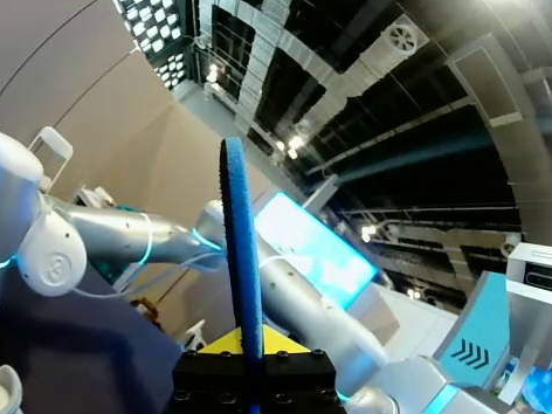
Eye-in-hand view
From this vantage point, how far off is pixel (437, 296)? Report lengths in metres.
7.63 metres.
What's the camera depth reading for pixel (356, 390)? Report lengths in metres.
0.27 metres.
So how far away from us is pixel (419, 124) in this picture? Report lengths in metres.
4.84 metres.
